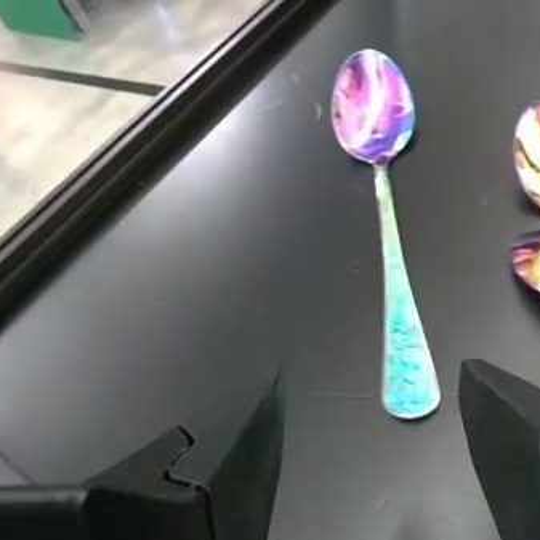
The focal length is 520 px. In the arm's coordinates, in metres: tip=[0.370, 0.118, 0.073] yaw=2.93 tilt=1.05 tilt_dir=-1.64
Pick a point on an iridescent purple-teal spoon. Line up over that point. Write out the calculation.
Iridescent purple-teal spoon: pixel (386, 241)
Going straight down, the gripper lands at: (417, 497)
Error right in the image ~ 0.000 m
Error up in the image ~ 0.111 m
Image right, in the arm's axes = (cos(yaw), sin(yaw)) = (cos(2.93), sin(2.93)) = (-0.978, 0.210)
Image up, in the arm's axes = (-sin(yaw), cos(yaw)) = (-0.210, -0.978)
Move = error right * image right + error up * image up = 0.000 * (-0.978, 0.210) + 0.111 * (-0.210, -0.978) = (-0.023, -0.109) m
Target = tip + move = (0.370, 0.118) + (-0.023, -0.109) = (0.347, 0.009) m
Distance to move = sqrt((-0.023)**2 + (-0.109)**2) = 0.111 m
Lined up before the move (within 0.02 m)? 0.111 >= 0.02, so no
